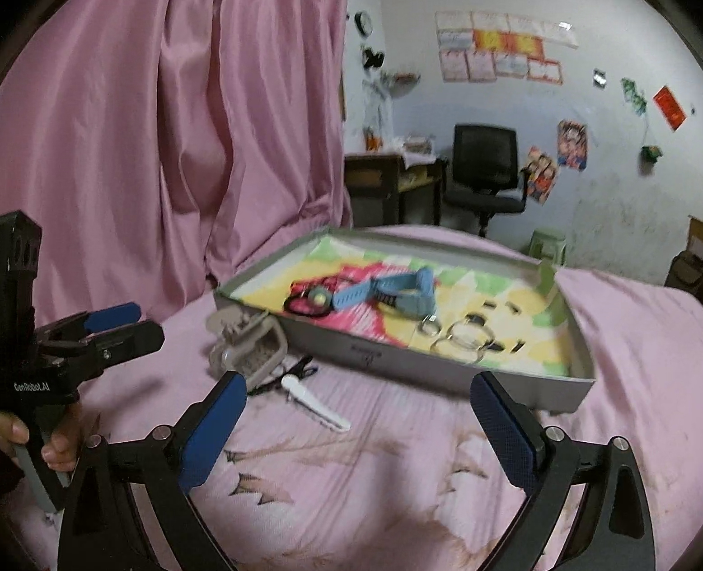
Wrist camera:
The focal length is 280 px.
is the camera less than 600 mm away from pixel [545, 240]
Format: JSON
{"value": false}
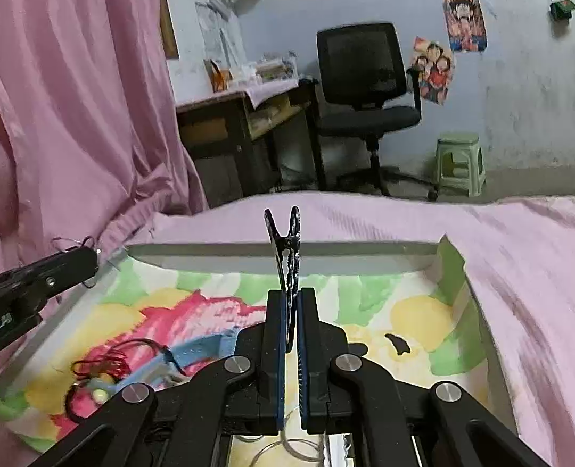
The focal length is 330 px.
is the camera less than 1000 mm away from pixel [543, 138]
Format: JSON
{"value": false}
